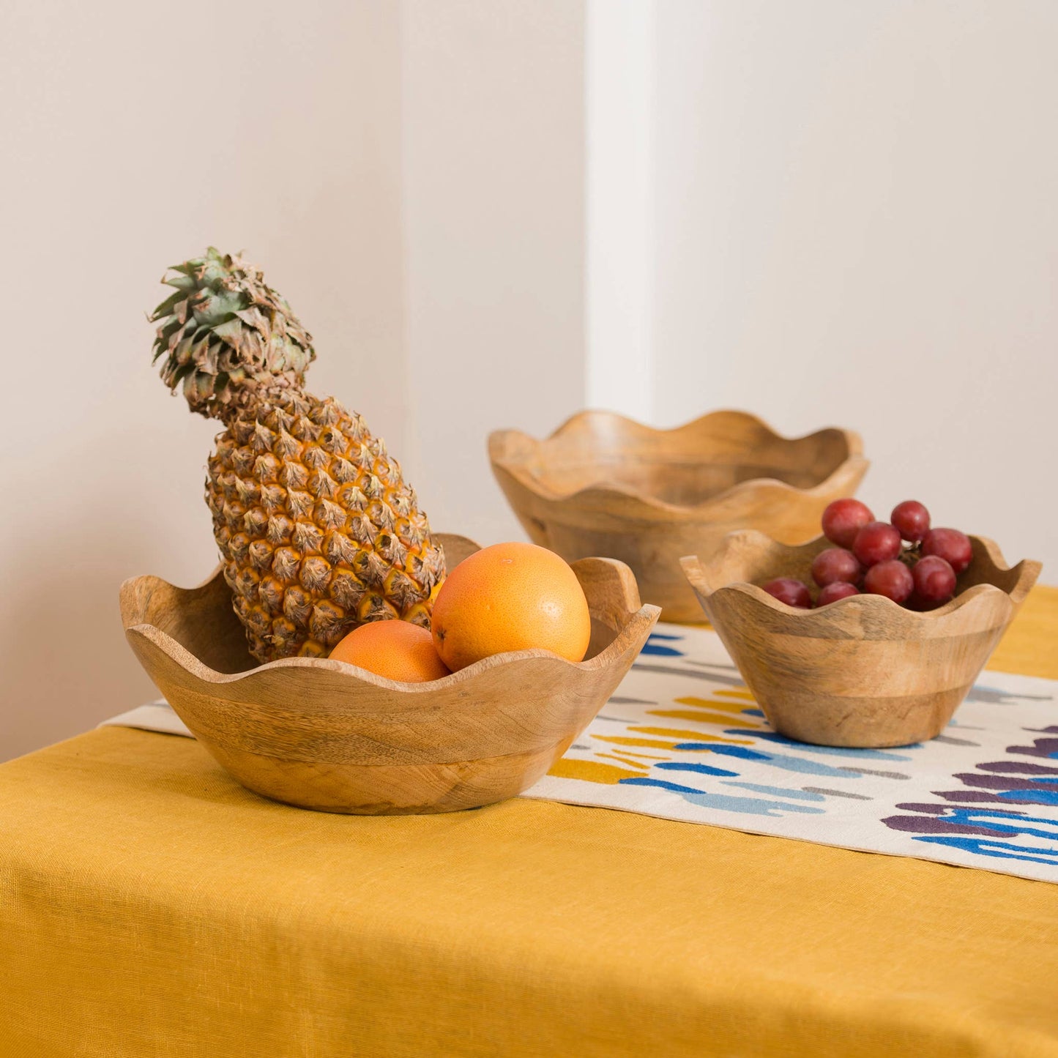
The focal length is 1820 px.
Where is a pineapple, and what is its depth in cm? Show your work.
Pixel: (290, 472)
Endpoints: (195, 259), (360, 621)
Size in the image = √((360 − 195)² + (621 − 259)²) = 398 px
Real size ≈ 23.3 cm
Depth = focal length × real size / size in the image = 1820 × 23.3 / 398 = 106.5 cm
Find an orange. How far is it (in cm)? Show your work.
Pixel: (510, 606)
Endpoints: (434, 615), (586, 600)
Size in the image = √((586 − 434)² + (615 − 600)²) = 153 px
Real size ≈ 8.2 cm
Depth = focal length × real size / size in the image = 1820 × 8.2 / 153 = 97.5 cm
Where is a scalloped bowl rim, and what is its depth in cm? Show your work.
Pixel: (383, 680)
Endpoints: (125, 630), (654, 621)
Size in the image = √((654 − 125)² + (630 − 621)²) = 529 px
Real size ≈ 26.9 cm
Depth = focal length × real size / size in the image = 1820 × 26.9 / 529 = 92.5 cm
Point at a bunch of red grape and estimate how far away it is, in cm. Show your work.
Pixel: (881, 558)
Endpoints: (763, 585), (972, 549)
Size in the image = √((972 − 763)² + (585 − 549)²) = 212 px
Real size ≈ 13.6 cm
Depth = focal length × real size / size in the image = 1820 × 13.6 / 212 = 116.8 cm
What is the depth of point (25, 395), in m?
1.317
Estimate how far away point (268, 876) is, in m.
0.907
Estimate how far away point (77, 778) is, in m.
1.041
